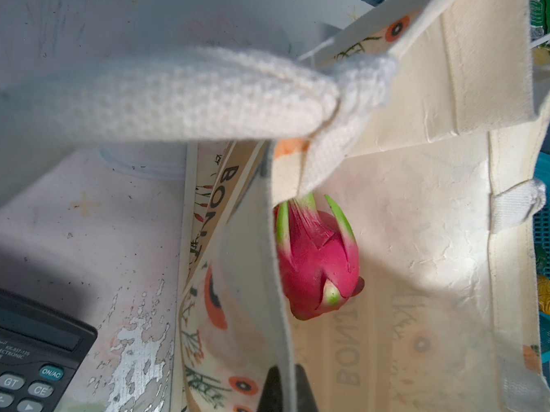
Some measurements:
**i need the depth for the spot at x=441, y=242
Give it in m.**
0.234m

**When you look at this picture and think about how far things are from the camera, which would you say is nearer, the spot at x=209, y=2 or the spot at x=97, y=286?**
the spot at x=97, y=286

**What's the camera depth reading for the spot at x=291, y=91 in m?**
0.061m

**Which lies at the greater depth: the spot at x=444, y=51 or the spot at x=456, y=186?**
the spot at x=456, y=186

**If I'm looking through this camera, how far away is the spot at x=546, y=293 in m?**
0.547m

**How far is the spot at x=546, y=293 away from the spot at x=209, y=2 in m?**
0.795m

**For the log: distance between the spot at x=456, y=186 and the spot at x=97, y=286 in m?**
0.335m

